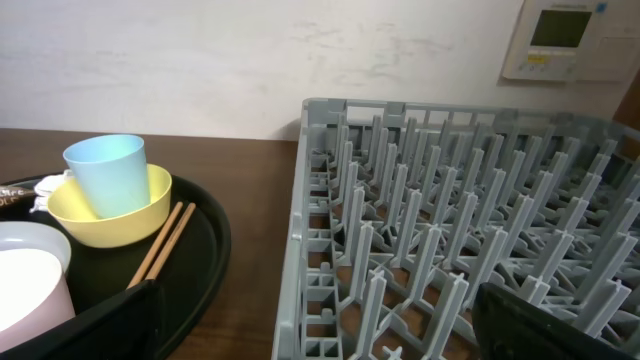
| pixel (390, 260) depth (inches) | 13.1 |
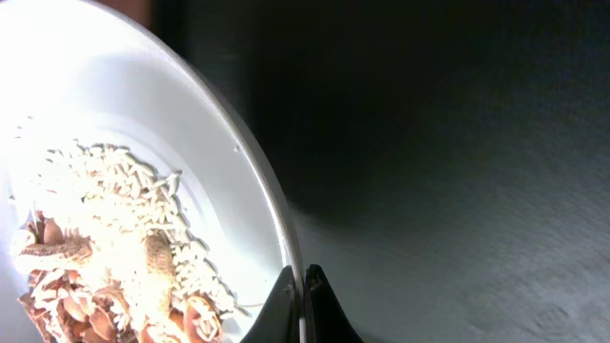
| pixel (528, 318) depth (inches) | 6.3 |
